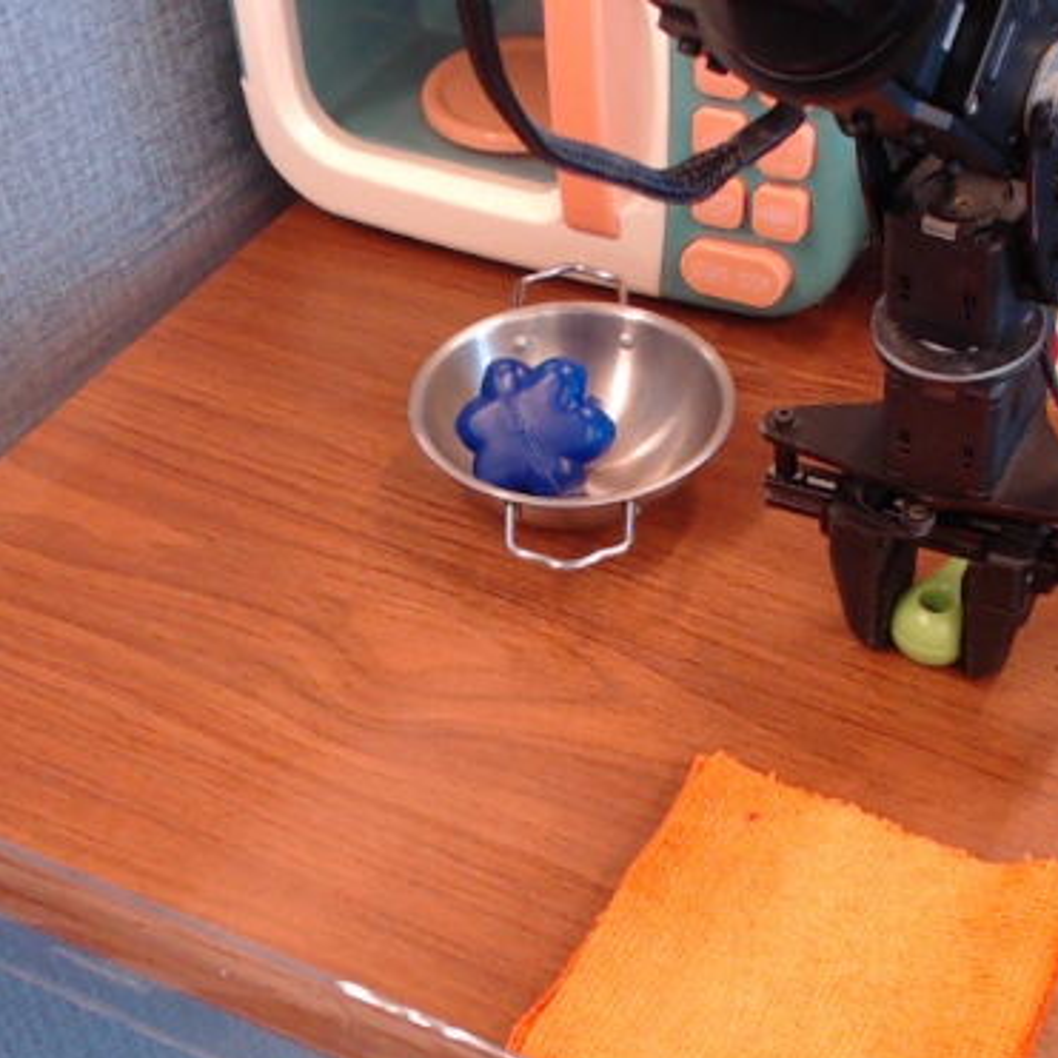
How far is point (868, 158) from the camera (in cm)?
37.9
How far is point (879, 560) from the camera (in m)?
0.461
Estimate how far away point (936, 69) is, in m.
0.318
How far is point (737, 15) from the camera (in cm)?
29.0
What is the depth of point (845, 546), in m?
0.460
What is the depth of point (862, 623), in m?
0.482
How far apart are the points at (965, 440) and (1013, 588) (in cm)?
4.5
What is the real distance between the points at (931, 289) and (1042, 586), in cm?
9.5
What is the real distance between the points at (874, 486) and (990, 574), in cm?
3.9
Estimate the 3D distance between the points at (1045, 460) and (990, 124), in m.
0.123
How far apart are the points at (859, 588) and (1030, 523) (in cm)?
5.2
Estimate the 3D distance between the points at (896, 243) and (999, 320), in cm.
2.9
